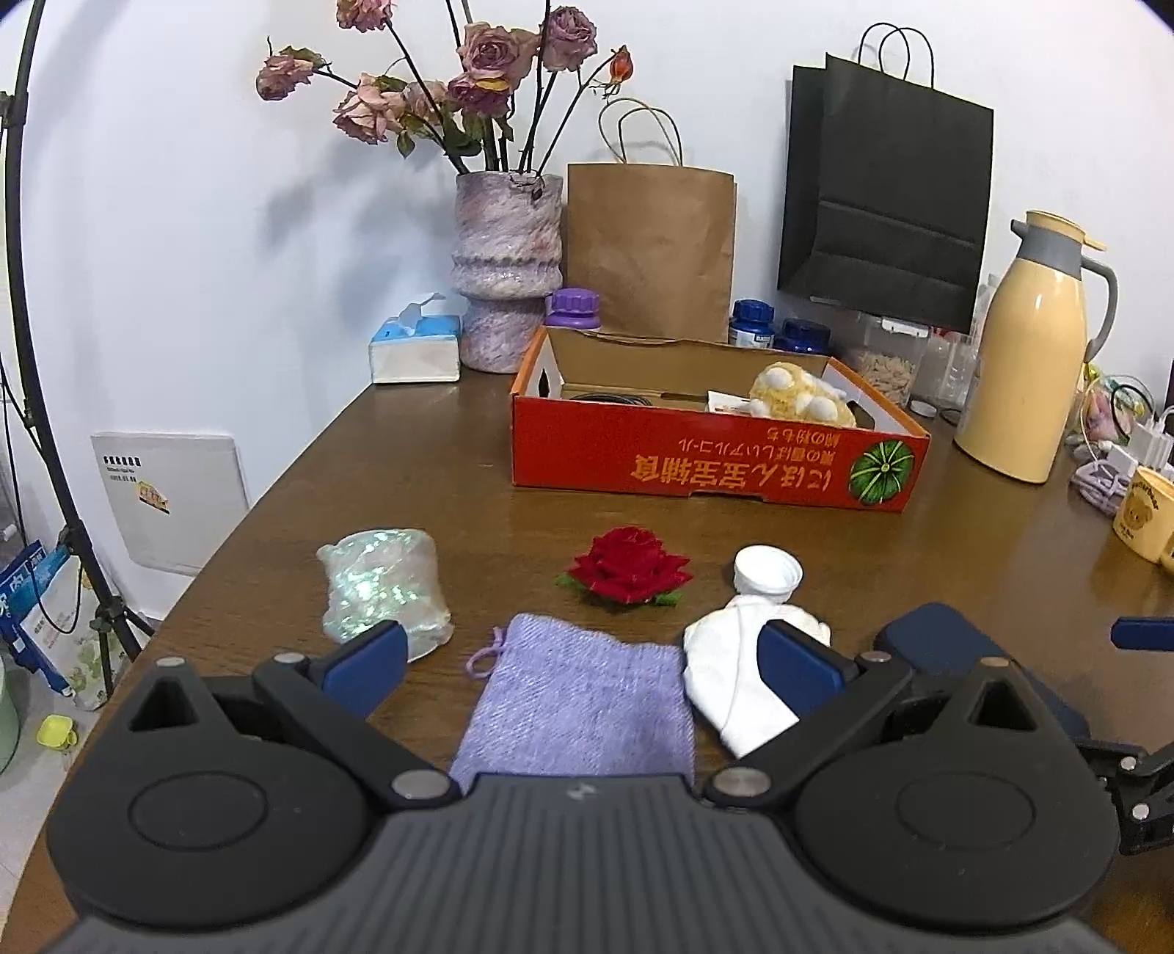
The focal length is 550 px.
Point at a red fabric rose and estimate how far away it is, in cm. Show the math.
Location: (629, 566)
Endpoints: (590, 545), (676, 602)
Size in the image = √((676 − 590)² + (602 − 545)²) = 103 px
Physical size ≈ 5.6 cm
Distance from the camera = focal length × physical size / size in the image = 550 × 5.6 / 103 = 29.9 cm
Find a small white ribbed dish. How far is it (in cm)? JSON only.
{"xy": [767, 571], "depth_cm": 30.3}
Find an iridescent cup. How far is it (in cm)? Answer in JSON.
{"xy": [386, 580], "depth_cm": 22.6}
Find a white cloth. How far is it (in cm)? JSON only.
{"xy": [723, 676], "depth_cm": 22.8}
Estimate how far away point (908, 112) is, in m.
0.463
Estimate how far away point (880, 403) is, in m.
0.450
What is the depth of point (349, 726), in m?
0.070
